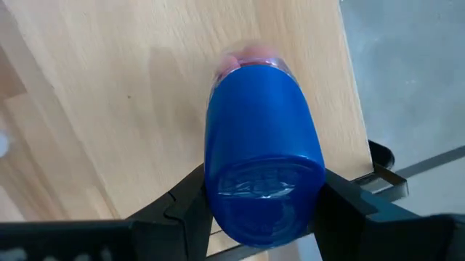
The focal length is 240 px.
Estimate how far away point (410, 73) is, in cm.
123.8
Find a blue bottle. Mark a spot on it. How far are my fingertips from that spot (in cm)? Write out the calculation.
Where the fingertips would meet: at (259, 170), depth: about 10.9 cm
Blue bottle: at (265, 165), depth: about 7.2 cm
Forward = object depth - fingertip depth = 7.2 - 10.9 = -3.7 cm
Right of the fingertips: about -0.2 cm
Down from the fingertips: about -0.8 cm
Total distance = sqrt(forward^2 + right^2 + down^2) = sqrt((-3.7)^2 + (-0.2)^2 + (-0.8)^2) = 3.8 cm
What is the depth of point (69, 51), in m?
0.143
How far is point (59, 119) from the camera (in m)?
0.294
